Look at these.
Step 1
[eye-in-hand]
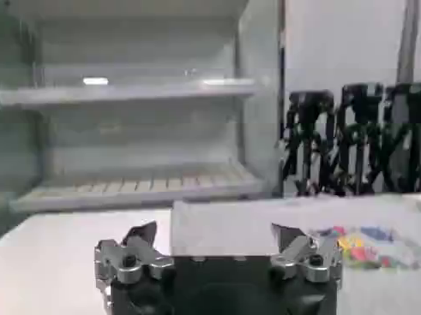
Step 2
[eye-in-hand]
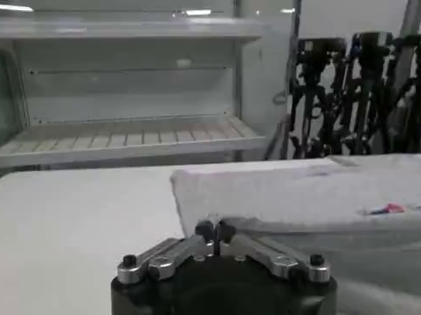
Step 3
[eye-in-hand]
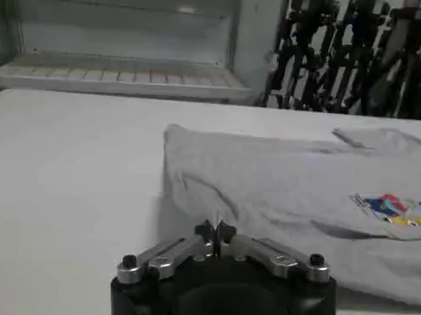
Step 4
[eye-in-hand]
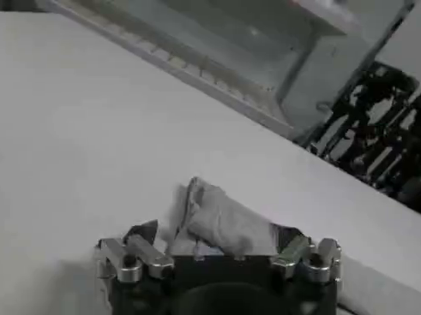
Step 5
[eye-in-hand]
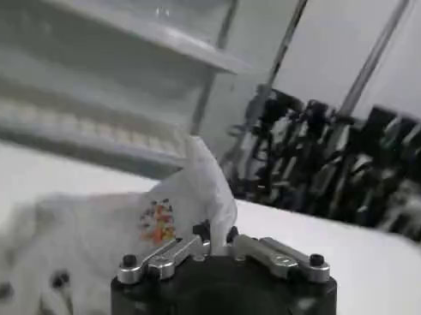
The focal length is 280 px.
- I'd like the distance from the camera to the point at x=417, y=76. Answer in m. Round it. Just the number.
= 2.1
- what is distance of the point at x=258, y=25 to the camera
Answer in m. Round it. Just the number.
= 1.3
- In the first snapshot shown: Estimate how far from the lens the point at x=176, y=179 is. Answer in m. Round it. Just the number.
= 1.2
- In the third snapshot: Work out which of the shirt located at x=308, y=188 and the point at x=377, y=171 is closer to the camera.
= shirt located at x=308, y=188
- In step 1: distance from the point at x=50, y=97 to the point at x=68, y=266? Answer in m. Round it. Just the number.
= 0.7
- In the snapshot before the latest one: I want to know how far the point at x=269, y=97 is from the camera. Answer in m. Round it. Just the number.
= 1.2
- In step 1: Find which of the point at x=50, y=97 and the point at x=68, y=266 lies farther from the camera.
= point at x=50, y=97
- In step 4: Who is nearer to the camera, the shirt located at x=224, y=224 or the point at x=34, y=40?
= shirt located at x=224, y=224
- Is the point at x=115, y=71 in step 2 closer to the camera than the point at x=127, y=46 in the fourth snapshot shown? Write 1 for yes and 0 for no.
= 0
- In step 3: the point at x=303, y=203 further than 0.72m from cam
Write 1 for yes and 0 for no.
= 0
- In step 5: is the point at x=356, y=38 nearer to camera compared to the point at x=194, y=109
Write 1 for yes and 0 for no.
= 0
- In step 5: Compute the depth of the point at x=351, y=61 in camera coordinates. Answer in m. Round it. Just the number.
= 1.8
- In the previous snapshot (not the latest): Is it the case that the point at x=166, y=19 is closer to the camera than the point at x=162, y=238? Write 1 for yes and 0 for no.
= 0
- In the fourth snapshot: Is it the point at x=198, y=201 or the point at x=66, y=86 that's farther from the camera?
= point at x=66, y=86
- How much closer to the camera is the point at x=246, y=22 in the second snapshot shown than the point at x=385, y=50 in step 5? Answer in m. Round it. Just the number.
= 1.0
